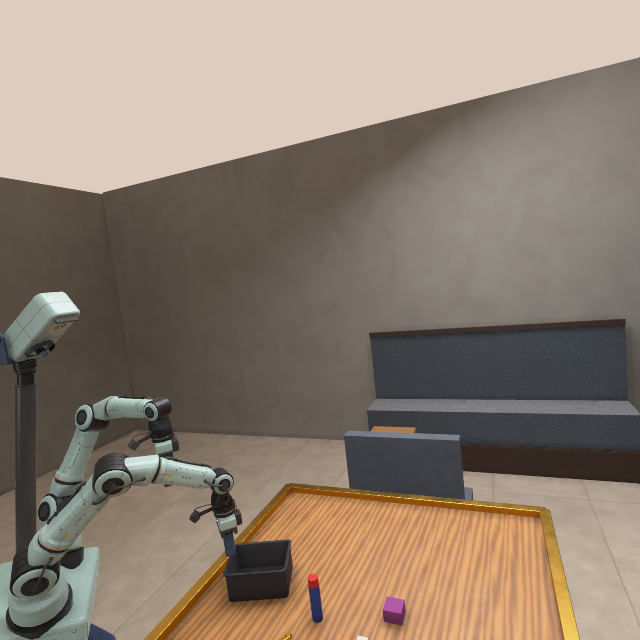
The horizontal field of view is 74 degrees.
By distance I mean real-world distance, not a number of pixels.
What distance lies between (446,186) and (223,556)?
328.0cm

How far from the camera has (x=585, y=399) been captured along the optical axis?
3350mm

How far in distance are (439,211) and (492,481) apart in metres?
2.251

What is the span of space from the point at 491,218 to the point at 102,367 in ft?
14.868

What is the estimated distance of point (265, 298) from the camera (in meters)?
4.454

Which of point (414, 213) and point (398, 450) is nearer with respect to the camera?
point (398, 450)

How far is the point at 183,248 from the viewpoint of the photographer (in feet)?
15.635

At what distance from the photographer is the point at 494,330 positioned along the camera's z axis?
3.516 m

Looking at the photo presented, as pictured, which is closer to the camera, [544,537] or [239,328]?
[544,537]

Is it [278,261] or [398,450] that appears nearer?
[398,450]

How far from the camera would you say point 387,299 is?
13.006 feet

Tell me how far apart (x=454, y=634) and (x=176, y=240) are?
14.929 ft

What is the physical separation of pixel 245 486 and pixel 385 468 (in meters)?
2.088

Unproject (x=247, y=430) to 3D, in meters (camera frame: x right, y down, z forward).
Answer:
(-0.822, 1.254, 4.769)

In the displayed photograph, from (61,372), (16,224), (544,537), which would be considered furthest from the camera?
(61,372)

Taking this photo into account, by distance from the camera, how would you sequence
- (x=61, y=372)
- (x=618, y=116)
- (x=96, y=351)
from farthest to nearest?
(x=96, y=351) > (x=61, y=372) > (x=618, y=116)

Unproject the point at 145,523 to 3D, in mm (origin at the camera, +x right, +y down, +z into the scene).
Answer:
(-1311, 1529, 3159)

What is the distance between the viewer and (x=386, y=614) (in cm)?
110.5

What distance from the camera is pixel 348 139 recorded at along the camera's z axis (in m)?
3.901

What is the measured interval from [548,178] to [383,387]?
2.233 meters

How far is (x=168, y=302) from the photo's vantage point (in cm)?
495.0

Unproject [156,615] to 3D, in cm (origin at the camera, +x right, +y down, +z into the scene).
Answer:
(-87.0, 157.2, 223.6)

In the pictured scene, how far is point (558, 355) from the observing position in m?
3.380
